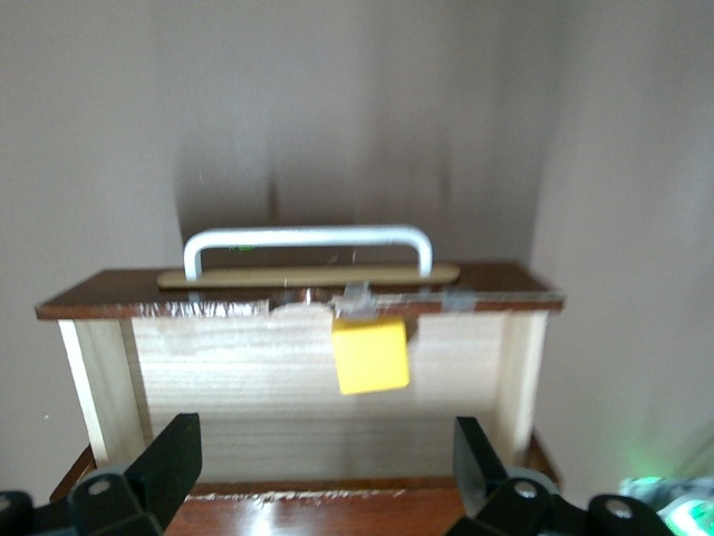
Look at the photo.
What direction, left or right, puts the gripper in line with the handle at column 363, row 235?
right
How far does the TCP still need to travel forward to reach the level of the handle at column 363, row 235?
around 0.130 meters
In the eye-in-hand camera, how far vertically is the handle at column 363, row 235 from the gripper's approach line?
0.068 meters up
